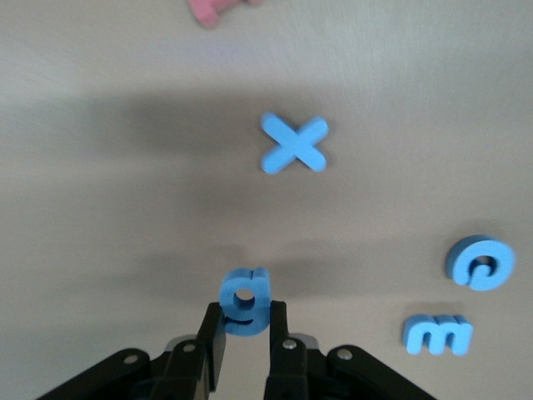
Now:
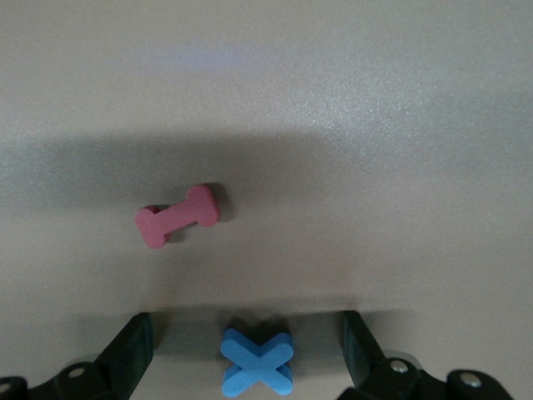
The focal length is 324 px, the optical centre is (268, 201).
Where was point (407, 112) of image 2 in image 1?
out of view
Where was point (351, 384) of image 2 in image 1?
on the gripper
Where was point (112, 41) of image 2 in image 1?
out of view
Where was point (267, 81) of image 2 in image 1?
out of view
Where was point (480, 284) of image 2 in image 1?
[509, 56]
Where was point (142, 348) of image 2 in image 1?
on the gripper
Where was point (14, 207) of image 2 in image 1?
out of view
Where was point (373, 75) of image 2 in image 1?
out of view
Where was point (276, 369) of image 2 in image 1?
[311, 141]
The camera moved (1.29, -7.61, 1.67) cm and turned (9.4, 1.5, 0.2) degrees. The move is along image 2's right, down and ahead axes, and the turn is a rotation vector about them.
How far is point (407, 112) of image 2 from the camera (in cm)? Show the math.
Match in image 1: out of view, so can't triangulate
Depth by eye: about 12.5 cm
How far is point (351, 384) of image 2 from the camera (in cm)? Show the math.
Match in image 1: it moves with the camera, so can't triangulate
Depth by eye: about 14.7 cm
